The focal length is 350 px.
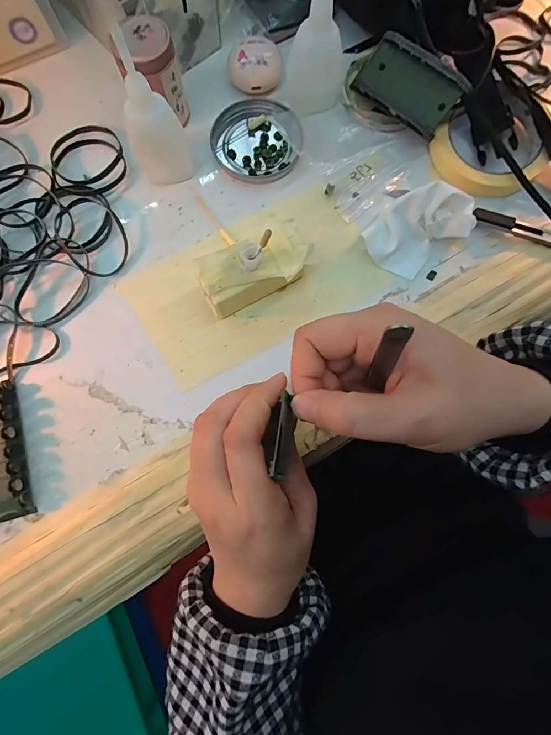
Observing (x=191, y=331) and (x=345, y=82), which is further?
(x=345, y=82)

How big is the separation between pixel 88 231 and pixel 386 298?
25.8cm

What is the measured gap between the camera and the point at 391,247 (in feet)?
0.93

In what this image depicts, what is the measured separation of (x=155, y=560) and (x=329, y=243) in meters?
0.28

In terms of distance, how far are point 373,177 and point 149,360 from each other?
241mm

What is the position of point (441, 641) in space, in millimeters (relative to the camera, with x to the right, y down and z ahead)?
(125, 206, 266)

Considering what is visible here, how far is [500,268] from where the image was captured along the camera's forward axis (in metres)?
0.29

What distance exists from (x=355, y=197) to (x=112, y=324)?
229mm

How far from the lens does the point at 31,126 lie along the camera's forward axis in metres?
0.32

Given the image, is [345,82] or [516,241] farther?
[345,82]

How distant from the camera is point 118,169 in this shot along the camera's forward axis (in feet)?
1.01

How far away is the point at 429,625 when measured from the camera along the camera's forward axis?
0.891 ft

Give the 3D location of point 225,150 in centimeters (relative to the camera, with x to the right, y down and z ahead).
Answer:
(-4.4, -19.2, 31.3)

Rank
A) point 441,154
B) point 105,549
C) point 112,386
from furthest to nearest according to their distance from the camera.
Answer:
point 441,154 → point 112,386 → point 105,549

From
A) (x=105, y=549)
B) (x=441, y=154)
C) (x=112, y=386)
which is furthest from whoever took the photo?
(x=441, y=154)

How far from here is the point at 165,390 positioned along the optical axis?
273 mm

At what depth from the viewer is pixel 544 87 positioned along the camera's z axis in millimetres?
328

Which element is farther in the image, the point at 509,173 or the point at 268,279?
the point at 509,173

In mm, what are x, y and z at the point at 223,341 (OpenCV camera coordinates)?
(-41, -21, 280)

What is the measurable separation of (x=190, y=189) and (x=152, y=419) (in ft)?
0.65

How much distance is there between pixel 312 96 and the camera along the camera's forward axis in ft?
1.00

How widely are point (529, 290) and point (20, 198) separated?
43.5 centimetres

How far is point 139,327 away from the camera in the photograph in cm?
28.1
